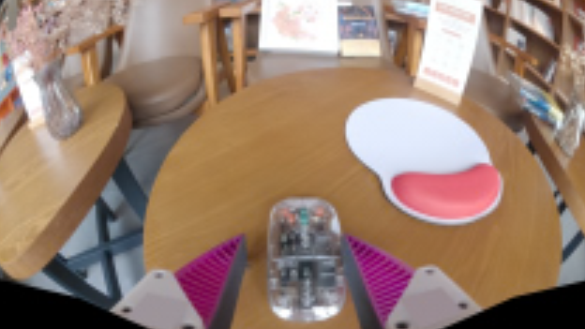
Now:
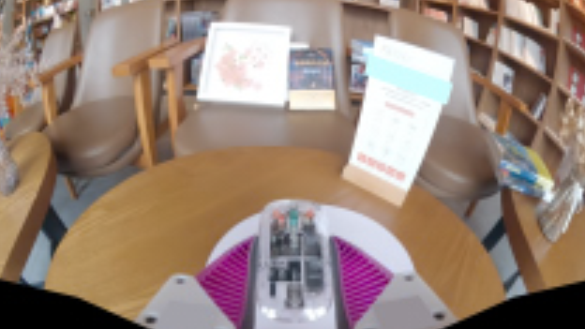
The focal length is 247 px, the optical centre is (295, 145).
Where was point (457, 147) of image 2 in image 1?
[483, 89]
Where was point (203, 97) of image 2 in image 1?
[264, 46]
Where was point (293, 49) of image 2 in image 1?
[340, 6]
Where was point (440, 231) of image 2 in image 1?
[488, 123]
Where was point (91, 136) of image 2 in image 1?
[152, 86]
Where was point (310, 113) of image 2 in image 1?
[361, 59]
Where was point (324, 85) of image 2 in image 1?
[370, 36]
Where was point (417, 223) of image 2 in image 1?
[472, 116]
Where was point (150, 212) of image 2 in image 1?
[274, 107]
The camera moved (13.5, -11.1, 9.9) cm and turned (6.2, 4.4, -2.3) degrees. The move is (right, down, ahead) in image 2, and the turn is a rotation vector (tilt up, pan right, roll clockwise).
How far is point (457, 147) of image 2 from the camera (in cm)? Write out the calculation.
In image 1: (483, 89)
Lens distortion: too large to triangulate
Estimated depth: about 69.7 cm
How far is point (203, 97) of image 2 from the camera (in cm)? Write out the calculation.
In image 1: (264, 46)
Lens distortion: too large to triangulate
Estimated depth: about 76.1 cm
